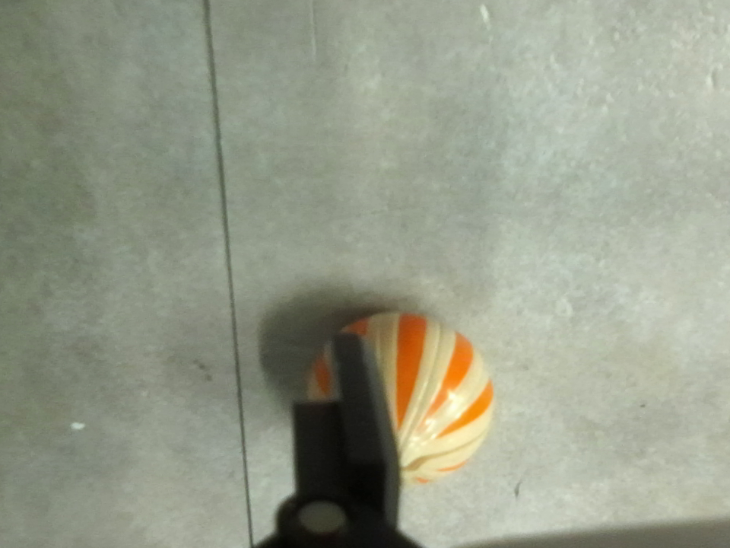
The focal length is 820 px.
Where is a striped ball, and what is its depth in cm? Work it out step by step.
Location: (433, 371)
Edge pixels: (401, 314), (460, 465)
Size in pixels = sqrt((460 - 401)^2 + (465 - 314)^2) = 162 px
True size ≈ 4.7 cm
Depth = focal length * true size / size in pixels = 820 * 4.7 / 162 = 23.8 cm
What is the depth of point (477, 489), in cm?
28.6
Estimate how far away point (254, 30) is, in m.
0.206
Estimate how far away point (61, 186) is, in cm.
23.4
